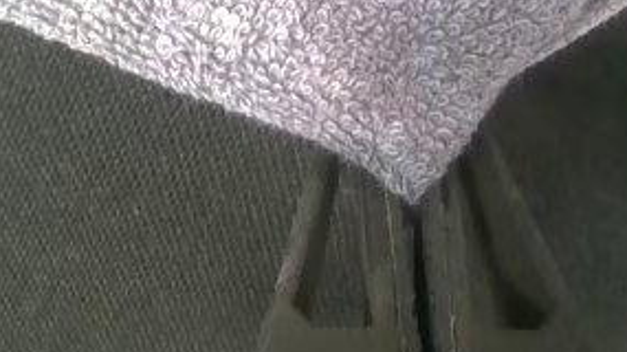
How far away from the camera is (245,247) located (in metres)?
0.15

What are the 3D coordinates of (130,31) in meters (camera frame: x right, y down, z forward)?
(-0.030, -0.024, 0.116)

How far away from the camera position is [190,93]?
12.3cm

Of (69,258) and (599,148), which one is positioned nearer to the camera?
(599,148)

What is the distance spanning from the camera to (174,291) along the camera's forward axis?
0.16 m

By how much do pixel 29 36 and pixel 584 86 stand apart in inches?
3.92

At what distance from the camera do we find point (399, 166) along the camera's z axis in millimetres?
115

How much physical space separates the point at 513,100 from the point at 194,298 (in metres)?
0.08

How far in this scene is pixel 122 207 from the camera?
14.7 cm

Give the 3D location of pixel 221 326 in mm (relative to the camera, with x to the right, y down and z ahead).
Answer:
(-21, 34, 163)

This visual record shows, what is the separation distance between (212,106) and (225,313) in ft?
0.17

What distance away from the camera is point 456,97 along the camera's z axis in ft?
0.38

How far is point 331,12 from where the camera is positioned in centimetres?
11.3

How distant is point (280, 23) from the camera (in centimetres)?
11.4

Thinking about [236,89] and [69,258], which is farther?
[69,258]

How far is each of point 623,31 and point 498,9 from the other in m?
0.03

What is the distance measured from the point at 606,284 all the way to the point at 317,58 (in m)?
0.08

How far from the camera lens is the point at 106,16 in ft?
0.38

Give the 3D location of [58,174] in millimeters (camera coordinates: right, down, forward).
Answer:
(-51, 0, 144)
